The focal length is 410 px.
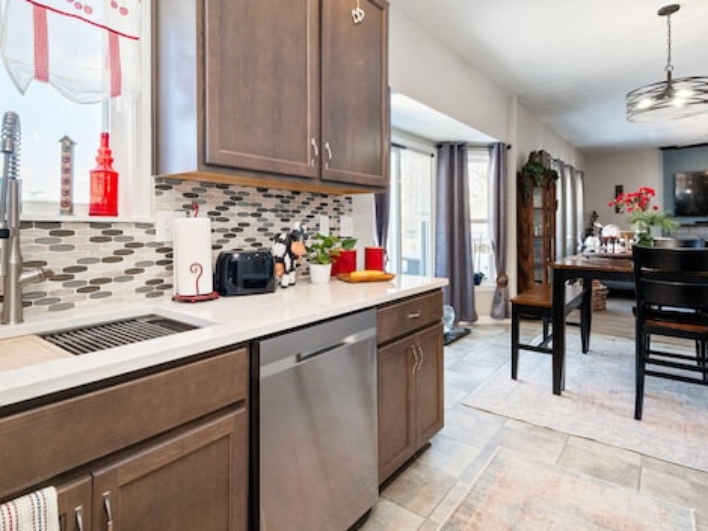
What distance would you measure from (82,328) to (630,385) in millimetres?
3384

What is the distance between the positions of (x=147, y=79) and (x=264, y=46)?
459 mm

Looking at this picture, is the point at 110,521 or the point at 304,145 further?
the point at 304,145

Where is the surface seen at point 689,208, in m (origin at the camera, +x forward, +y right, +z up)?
(7.85, 6.13, 1.06)

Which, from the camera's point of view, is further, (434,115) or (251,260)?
(434,115)

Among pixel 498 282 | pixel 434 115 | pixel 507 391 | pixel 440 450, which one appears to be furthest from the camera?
pixel 498 282

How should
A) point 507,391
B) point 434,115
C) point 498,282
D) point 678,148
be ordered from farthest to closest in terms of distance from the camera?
point 678,148 → point 498,282 → point 434,115 → point 507,391

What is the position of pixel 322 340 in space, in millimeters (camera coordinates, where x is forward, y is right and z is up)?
(1378, -108, -244)

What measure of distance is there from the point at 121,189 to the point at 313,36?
3.24 feet

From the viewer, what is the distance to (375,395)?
5.42 feet

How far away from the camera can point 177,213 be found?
161cm

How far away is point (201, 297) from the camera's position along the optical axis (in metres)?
1.54

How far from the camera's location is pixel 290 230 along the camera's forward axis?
2.06 metres

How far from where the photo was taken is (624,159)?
8582 millimetres

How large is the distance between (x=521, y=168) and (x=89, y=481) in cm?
529

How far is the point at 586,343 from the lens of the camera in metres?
3.78

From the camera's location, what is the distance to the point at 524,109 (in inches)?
209

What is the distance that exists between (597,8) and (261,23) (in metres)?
2.58

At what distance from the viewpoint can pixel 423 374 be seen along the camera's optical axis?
2034 mm

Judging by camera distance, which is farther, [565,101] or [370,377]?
[565,101]

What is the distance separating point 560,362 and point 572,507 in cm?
123

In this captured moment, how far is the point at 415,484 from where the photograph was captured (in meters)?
1.93

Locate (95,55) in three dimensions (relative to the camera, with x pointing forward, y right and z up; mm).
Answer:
(1405, -919, 750)
